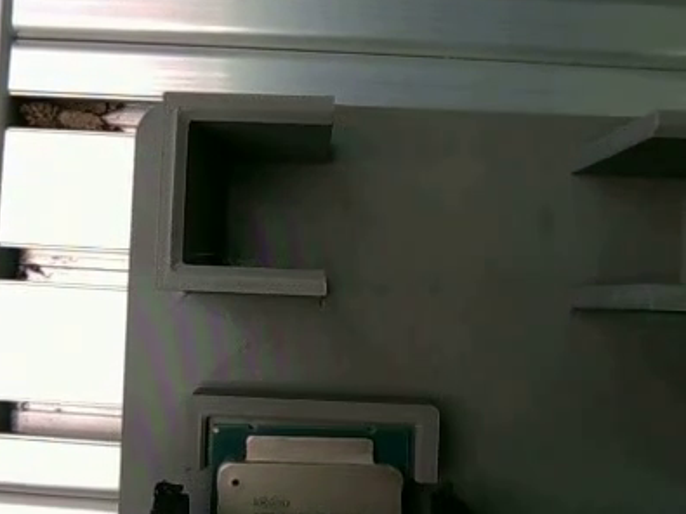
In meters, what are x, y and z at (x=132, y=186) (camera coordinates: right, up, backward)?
(-0.054, 0.018, -0.172)

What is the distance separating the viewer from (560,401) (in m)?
0.17

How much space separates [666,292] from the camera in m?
0.14

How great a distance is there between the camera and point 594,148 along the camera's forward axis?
0.17 meters

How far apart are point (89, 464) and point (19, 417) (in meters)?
0.02

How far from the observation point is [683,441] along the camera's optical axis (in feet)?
0.57

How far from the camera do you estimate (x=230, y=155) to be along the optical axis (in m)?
0.16

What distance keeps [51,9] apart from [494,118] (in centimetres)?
11.8

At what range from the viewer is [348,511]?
0.492 ft

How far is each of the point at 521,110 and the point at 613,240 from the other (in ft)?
0.13

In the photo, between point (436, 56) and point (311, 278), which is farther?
point (436, 56)

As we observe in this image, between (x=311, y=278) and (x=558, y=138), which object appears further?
(x=558, y=138)

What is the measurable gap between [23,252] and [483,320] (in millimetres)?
120

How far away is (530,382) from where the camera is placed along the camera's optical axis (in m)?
0.17

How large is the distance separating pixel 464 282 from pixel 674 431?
0.06 metres

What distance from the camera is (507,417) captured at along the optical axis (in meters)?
0.17

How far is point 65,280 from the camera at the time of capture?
0.570ft

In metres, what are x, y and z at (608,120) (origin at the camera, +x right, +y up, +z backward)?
(0.065, 0.033, -0.177)

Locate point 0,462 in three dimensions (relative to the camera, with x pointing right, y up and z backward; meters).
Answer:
(-0.089, -0.054, -0.169)

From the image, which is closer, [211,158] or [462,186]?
[211,158]

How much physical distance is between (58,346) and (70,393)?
0.041 feet
